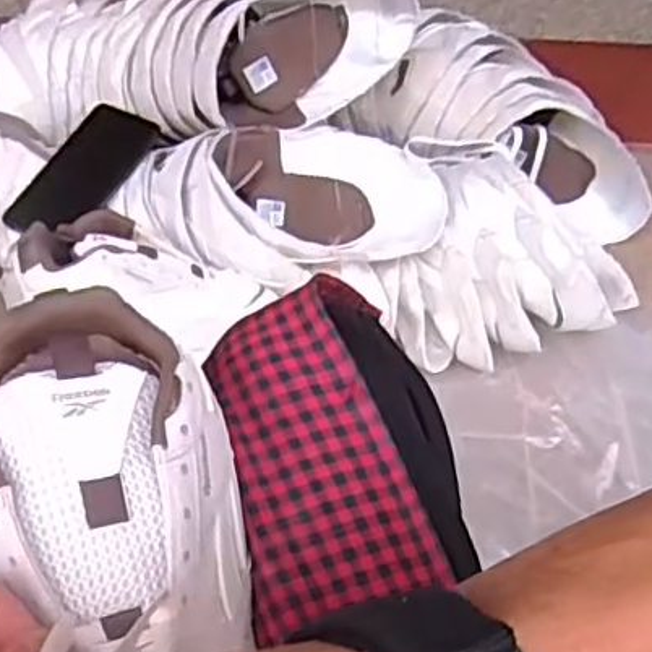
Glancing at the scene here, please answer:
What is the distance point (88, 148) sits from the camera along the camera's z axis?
2.877 ft

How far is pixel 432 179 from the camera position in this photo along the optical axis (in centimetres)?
87.7

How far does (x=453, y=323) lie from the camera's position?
0.898 metres

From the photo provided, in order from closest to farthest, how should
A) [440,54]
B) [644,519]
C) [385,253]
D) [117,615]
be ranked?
1. [644,519]
2. [117,615]
3. [385,253]
4. [440,54]

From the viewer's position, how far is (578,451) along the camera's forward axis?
34.74 inches

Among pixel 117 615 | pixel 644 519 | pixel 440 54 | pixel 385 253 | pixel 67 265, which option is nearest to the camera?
pixel 644 519

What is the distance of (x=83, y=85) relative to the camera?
0.911 m

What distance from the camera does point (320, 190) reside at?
2.873ft

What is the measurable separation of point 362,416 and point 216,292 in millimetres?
395

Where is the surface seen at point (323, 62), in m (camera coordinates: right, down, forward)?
(-0.003, -0.249, 0.911)

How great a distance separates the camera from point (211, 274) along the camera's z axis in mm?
786

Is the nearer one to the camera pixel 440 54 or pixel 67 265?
pixel 67 265

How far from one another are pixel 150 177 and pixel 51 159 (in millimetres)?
98

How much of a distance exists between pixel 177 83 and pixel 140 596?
641mm

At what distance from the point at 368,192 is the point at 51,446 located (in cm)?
58.4

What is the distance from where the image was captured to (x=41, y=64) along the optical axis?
0.907m

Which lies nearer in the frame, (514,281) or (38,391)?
(38,391)

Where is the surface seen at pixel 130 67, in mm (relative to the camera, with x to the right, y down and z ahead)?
(-186, -242, 899)

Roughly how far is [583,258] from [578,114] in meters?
0.169

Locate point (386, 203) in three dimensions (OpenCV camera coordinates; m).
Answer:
(0.057, -0.112, 0.875)

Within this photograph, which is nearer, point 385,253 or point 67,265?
point 67,265

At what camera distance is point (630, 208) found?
1.021 meters

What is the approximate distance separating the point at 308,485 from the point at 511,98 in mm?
669
